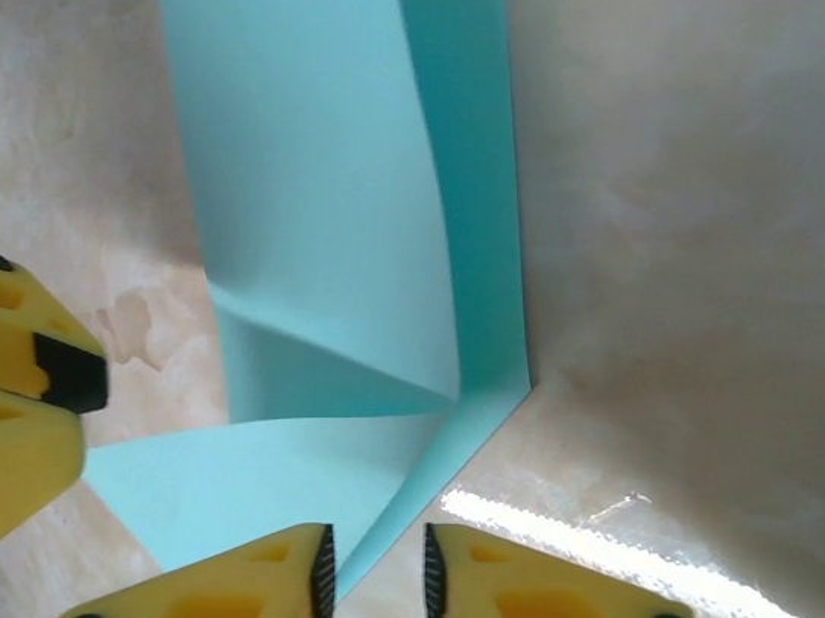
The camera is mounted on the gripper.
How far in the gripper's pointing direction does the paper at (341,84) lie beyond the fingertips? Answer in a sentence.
The remaining forward travel before the fingers are even with the paper at (341,84) is 7.4 centimetres.

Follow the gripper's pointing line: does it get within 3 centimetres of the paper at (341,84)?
nope

